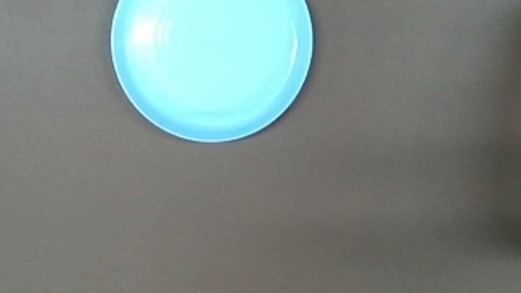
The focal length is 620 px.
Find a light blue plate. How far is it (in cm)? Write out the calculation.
Location: (212, 30)
Opposite edges: (111, 41), (312, 41)
Size in the image = 312 − 111 = 201 px
Real size ≈ 18.6 cm
Distance = focal length × real size ÷ size in the image = 620 × 18.6 ÷ 201 = 57.4 cm
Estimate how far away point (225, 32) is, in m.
0.578
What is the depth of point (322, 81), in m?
0.586
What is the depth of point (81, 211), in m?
0.601
